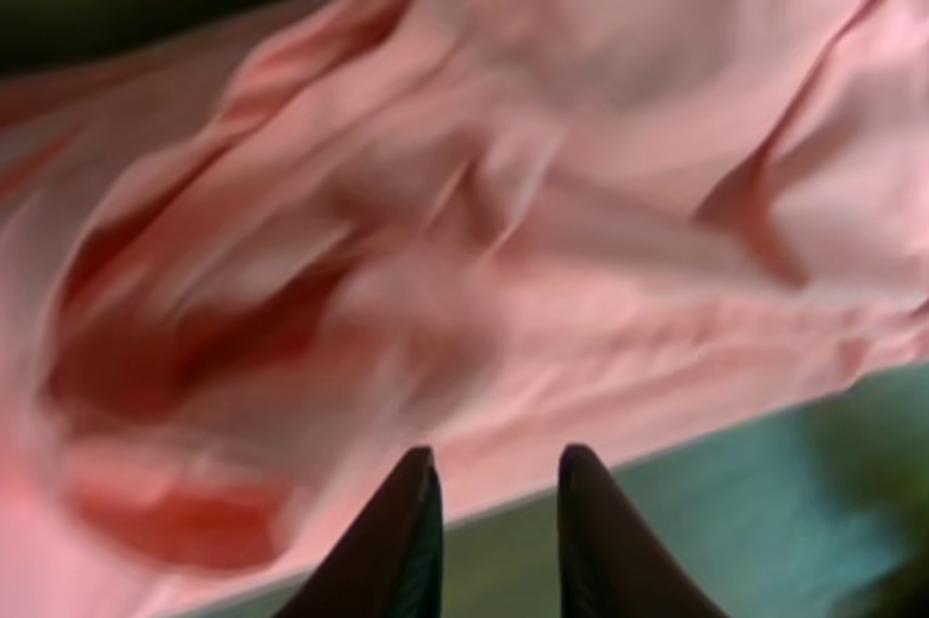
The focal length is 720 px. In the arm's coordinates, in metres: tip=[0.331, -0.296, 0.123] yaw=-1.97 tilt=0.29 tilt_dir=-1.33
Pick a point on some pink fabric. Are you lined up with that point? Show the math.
Pink fabric: pixel (540, 196)
Spot straight below the gripper: (412, 246)
Error right in the image ≈ 0.038 m
Error up in the image ≈ 0.011 m
Image right, in the arm's axes = (cos(yaw), sin(yaw)) = (cos(-1.97), sin(-1.97)) = (-0.389, -0.921)
Image up, in the arm's axes = (-sin(yaw), cos(yaw)) = (0.921, -0.389)
Move = error right × image right + error up × image up = 0.038 × (-0.389, -0.921) + 0.011 × (0.921, -0.389) = (-0.005, -0.039) m
Target = tip + move = (0.331, -0.296) + (-0.005, -0.039) = (0.326, -0.335) m
Distance to move = √((-0.005)² + (-0.039)²) = 0.039 m
Lined up (within 0.02 m)? 0.039 ≥ 0.02, so no
